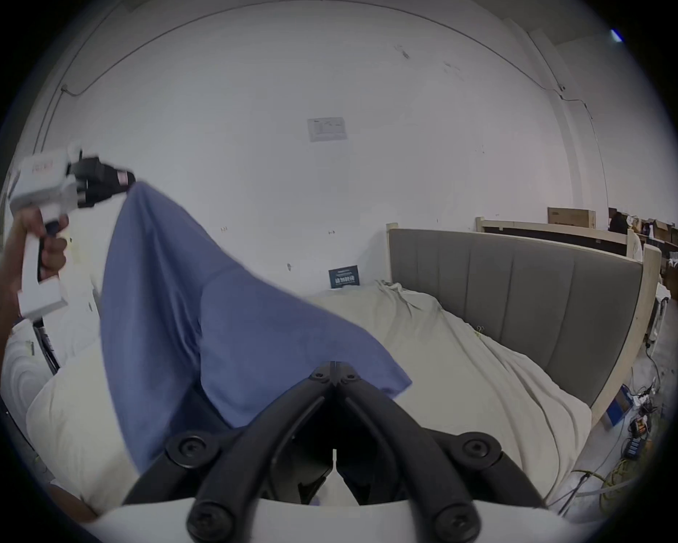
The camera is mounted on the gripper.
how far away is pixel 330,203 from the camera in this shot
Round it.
1.13 meters
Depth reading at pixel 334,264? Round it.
1.20 meters
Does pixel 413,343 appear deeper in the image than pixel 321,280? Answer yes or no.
no
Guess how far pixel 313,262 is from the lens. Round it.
1.17 meters
